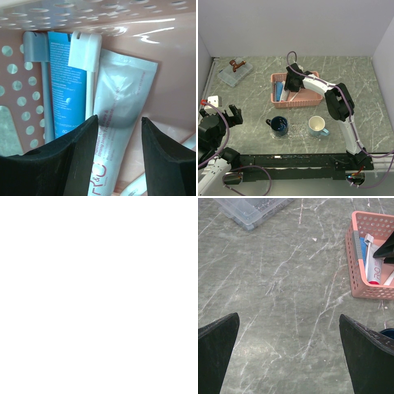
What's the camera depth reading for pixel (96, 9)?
9.2 centimetres.

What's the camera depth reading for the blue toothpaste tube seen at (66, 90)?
16.2 centimetres.

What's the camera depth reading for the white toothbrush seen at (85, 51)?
13.7 centimetres.

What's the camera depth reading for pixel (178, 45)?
12.1 centimetres.

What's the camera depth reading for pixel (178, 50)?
12.1 centimetres.

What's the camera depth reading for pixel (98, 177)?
16.6 centimetres.

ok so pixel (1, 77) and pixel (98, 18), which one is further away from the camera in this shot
Pixel (1, 77).

